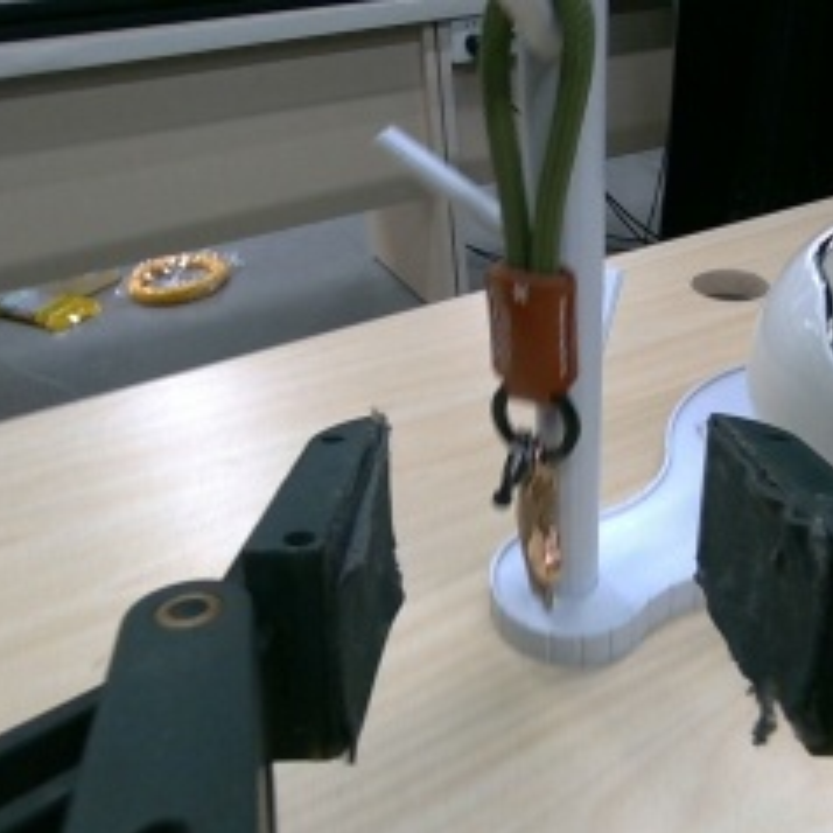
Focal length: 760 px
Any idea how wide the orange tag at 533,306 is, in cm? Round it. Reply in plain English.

The width across the orange tag at 533,306 works out to 2cm.

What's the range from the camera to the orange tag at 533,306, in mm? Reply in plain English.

Along the camera's viewing axis, the orange tag at 533,306 is 176mm out.

